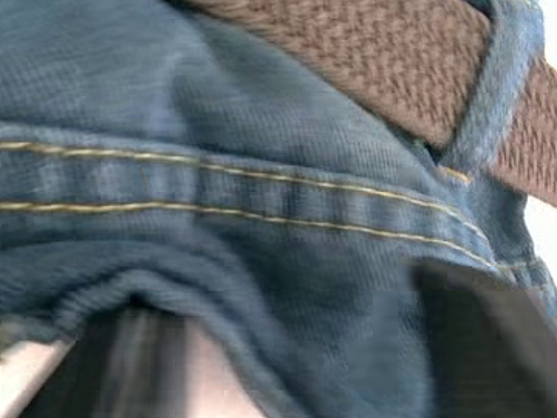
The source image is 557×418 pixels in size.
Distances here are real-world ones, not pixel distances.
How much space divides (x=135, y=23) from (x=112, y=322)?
5.1 cm

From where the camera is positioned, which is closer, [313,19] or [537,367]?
[537,367]

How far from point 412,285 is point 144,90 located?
5.5 centimetres

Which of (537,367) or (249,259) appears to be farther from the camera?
(249,259)

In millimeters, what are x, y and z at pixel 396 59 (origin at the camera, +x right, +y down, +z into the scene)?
(25, -32, 135)

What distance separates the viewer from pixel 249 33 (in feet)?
0.385

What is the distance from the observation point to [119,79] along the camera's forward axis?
0.093m

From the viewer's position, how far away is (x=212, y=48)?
0.109 m

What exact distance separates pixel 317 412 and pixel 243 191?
3.9cm

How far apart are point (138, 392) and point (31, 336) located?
0.069ft

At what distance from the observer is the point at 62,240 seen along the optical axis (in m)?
0.085

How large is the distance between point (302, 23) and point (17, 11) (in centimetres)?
5.3

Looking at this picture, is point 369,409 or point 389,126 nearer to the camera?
point 369,409

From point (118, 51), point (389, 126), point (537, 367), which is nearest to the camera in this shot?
point (537, 367)

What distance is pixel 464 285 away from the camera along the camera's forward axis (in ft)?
0.276

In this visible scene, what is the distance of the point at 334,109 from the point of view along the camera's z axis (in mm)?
114

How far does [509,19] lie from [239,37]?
75mm

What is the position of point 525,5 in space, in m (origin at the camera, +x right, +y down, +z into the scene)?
(0.062, -0.051, 0.160)

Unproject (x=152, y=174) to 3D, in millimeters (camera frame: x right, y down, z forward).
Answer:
(-20, -5, 93)

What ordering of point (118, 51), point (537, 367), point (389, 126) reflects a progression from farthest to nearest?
point (389, 126) → point (118, 51) → point (537, 367)

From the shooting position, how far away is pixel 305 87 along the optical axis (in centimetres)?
11.5

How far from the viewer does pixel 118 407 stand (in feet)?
0.204

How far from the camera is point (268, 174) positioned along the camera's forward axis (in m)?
0.104
